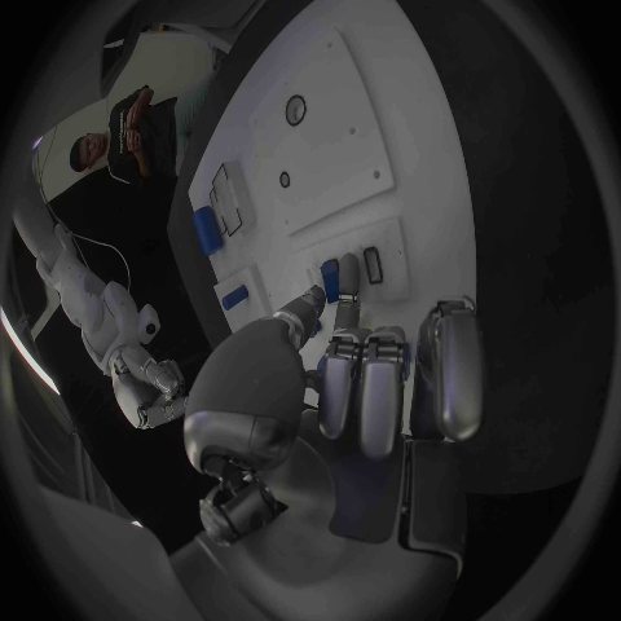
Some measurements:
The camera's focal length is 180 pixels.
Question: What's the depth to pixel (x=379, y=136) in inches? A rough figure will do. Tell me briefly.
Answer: Somewhere near 4 inches.

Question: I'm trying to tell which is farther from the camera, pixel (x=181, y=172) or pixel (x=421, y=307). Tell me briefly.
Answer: Farther: pixel (x=181, y=172)

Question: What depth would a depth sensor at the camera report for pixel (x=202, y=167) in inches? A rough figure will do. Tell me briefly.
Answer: Somewhere near 9 inches.

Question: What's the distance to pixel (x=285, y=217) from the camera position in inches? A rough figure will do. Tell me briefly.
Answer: 6 inches, roughly.

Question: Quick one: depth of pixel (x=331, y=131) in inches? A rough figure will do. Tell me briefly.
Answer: The depth is 4 inches.

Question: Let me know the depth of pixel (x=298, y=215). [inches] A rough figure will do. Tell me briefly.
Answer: It's 6 inches away.

